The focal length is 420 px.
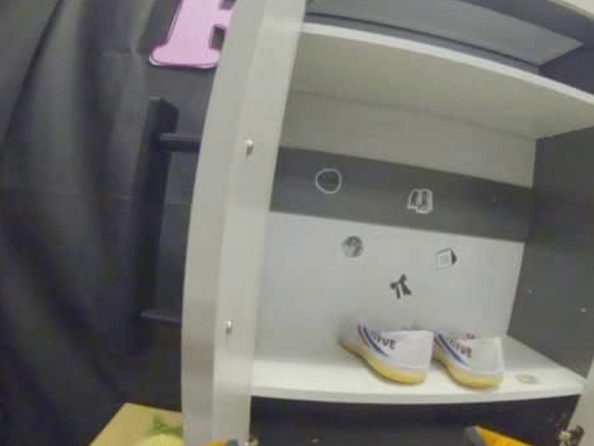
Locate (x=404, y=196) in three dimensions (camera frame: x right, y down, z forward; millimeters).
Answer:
(186, -52, 701)

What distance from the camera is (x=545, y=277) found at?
2.040ft

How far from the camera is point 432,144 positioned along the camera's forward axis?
702 mm

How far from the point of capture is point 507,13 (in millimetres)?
506

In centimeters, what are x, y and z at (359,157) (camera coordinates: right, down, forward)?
(10.4, -12.6, 69.2)

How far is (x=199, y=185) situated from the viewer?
7.08 inches

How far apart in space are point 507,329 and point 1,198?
1196 millimetres

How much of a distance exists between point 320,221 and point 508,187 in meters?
0.38

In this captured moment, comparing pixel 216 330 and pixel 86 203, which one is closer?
pixel 216 330

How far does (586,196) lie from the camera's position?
0.53m

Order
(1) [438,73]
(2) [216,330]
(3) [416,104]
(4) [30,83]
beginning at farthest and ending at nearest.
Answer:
1. (4) [30,83]
2. (3) [416,104]
3. (1) [438,73]
4. (2) [216,330]

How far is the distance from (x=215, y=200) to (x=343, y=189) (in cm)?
52.6

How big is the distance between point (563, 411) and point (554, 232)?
1.136 feet

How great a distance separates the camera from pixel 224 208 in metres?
0.18

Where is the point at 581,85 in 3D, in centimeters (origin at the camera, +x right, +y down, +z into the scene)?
(47.4, -27.7, 55.0)

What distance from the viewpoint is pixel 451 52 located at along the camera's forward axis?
42.3cm

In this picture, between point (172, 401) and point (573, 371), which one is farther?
point (172, 401)

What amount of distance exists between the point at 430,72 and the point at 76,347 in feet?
3.23

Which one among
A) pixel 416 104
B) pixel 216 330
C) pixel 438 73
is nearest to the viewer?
pixel 216 330

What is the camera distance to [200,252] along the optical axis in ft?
0.59

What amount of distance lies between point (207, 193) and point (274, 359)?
464 mm

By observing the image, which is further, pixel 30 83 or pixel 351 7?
pixel 30 83

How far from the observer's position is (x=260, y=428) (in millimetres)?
721
